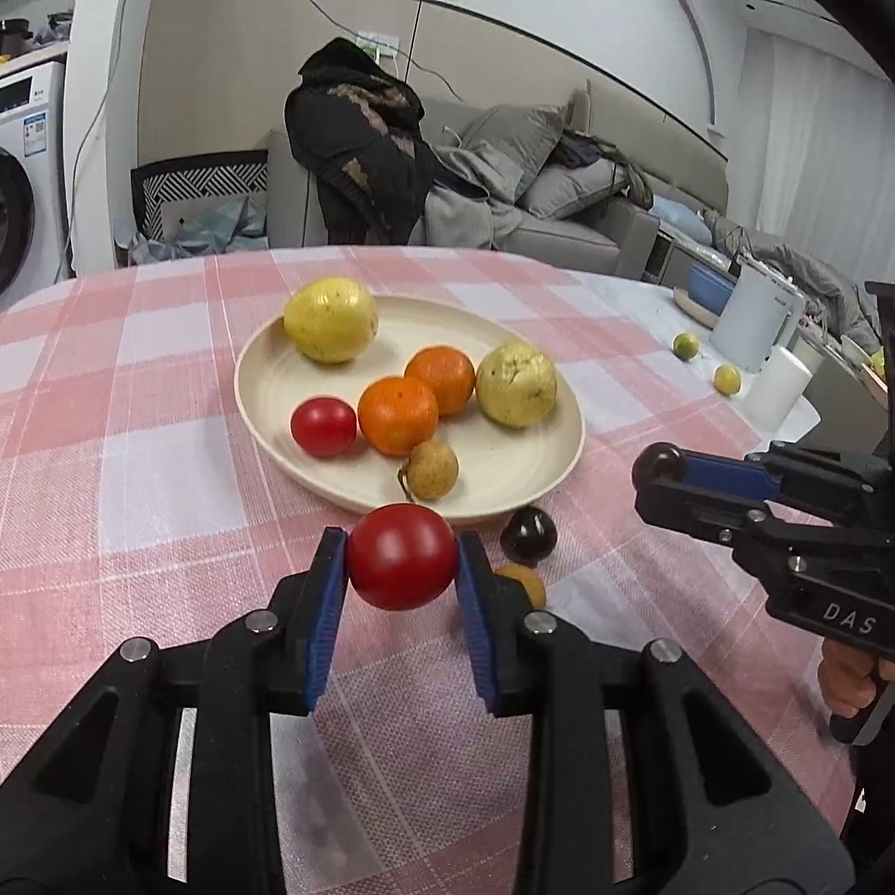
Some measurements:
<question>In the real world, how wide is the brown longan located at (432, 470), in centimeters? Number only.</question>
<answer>2.7</answer>
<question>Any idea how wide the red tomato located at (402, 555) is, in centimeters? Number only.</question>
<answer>3.1</answer>
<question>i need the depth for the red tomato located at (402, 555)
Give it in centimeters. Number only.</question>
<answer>10.8</answer>
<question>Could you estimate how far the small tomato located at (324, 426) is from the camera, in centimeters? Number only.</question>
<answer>18.7</answer>
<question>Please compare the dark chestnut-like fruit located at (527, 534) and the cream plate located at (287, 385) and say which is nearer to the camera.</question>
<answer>dark chestnut-like fruit</answer>
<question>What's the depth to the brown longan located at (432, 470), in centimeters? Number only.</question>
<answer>17.9</answer>
